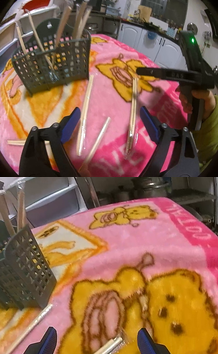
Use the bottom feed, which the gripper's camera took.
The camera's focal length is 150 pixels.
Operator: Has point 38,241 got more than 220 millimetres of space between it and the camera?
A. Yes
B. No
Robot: A
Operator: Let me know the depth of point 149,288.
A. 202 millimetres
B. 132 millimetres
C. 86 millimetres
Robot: A
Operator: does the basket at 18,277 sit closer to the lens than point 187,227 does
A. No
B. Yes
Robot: B
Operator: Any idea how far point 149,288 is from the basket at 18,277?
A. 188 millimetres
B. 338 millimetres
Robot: A
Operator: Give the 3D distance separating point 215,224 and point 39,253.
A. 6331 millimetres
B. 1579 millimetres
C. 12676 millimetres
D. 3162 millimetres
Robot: B
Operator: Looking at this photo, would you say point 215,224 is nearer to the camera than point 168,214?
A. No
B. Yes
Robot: A
